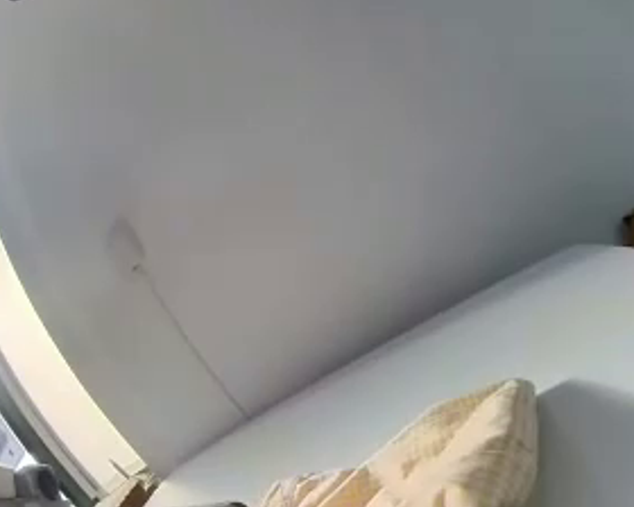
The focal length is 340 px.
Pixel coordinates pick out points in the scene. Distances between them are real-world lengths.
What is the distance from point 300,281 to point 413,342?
1.061 feet

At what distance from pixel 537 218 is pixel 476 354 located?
1.553 feet

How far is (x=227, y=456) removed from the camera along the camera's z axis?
0.676 m

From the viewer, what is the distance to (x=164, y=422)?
3.049ft

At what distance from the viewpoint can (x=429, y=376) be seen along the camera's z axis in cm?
39.6

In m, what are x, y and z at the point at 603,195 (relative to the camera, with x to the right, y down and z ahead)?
(0.634, -0.184, 0.630)

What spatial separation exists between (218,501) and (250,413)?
0.372 m

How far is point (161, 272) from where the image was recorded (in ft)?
2.928

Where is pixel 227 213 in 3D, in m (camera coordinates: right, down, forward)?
(-0.198, -0.089, 0.838)

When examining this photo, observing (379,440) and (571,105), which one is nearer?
(379,440)

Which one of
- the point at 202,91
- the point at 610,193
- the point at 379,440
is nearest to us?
the point at 379,440

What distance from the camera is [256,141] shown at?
811mm

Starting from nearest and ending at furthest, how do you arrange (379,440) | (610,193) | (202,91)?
(379,440) → (610,193) → (202,91)

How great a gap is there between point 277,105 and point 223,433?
2.604 feet

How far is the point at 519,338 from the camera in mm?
327

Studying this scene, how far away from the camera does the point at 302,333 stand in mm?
810

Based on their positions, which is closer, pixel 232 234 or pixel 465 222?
pixel 465 222

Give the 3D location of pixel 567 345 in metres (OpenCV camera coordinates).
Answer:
(0.227, 0.077, 0.251)

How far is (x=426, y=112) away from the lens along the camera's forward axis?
2.371ft

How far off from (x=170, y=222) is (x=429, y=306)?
2.059ft

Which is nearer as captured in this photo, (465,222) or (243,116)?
(465,222)

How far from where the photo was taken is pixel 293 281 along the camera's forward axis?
0.808 meters

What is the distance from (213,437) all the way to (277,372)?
0.286m
